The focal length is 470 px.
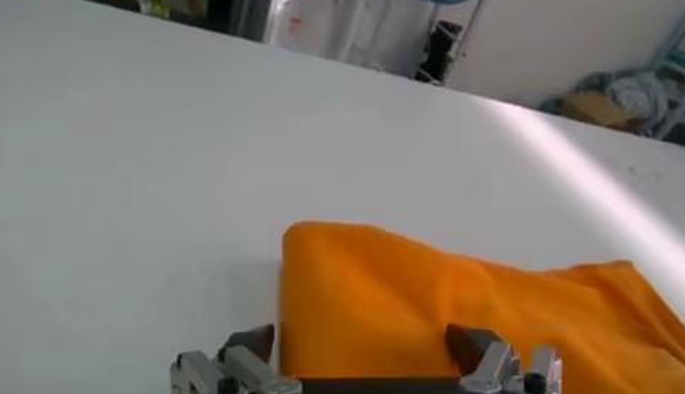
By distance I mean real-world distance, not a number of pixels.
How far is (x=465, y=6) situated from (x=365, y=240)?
1.956 meters

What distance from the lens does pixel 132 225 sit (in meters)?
0.257

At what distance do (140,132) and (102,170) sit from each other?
0.056 metres

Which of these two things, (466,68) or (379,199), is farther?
(466,68)

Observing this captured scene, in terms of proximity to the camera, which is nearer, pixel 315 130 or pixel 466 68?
pixel 315 130

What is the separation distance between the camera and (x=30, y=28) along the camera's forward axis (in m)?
0.408

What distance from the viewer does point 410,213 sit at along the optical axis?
1.186ft

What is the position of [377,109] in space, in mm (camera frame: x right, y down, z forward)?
(39, -95, 515)

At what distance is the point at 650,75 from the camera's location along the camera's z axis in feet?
8.043

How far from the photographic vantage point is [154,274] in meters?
0.234

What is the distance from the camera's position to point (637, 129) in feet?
7.902

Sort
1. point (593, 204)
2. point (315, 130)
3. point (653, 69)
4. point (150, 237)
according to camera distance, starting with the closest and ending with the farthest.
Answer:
point (150, 237) → point (315, 130) → point (593, 204) → point (653, 69)

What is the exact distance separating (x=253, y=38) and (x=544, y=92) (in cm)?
159.6

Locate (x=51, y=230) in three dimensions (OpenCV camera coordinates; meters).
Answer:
(-0.149, 0.017, 0.236)

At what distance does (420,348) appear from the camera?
0.795 ft

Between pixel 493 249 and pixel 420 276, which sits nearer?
pixel 420 276

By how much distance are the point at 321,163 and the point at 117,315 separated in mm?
209

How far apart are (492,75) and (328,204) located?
7.060 ft

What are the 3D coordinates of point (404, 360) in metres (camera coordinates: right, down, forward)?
(0.033, 0.086, 0.239)

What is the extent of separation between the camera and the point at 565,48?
7.502ft

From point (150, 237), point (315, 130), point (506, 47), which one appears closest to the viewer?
point (150, 237)

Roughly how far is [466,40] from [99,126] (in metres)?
1.606

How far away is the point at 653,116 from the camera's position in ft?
7.840
